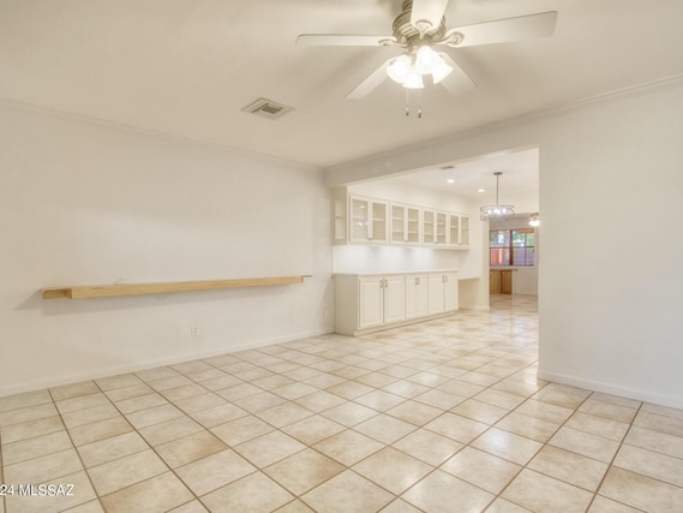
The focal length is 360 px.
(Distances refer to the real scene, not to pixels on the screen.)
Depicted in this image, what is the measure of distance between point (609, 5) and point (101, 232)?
4503 millimetres

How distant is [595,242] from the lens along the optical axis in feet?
10.5

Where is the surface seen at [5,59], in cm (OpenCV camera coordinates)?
(-237, -139, 264)

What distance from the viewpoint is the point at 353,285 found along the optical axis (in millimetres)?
5532

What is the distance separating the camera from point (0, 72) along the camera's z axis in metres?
2.83

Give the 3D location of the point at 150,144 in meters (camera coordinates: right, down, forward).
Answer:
(-2.12, -1.24, 4.11)

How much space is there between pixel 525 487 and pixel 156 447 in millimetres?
2225

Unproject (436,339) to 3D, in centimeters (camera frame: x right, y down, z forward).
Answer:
(140, 121, 524)

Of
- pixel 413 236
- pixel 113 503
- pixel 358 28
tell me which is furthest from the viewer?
pixel 413 236

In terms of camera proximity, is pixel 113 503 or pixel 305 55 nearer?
pixel 113 503

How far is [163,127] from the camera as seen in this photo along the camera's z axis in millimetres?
3985

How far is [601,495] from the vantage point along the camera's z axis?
1.80 meters

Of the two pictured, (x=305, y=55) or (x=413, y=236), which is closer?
(x=305, y=55)

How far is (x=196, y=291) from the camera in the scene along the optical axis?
4428 mm

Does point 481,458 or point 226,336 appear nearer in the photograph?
point 481,458

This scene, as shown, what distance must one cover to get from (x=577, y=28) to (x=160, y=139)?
4.04m

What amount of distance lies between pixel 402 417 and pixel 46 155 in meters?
4.00

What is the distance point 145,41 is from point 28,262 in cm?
240

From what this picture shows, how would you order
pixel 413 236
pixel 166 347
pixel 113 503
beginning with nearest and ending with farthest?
pixel 113 503
pixel 166 347
pixel 413 236

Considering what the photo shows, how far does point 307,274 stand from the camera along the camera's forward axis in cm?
552

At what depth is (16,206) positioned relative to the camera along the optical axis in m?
3.39

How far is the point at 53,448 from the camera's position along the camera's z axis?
240cm

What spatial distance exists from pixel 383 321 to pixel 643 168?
3.84 m
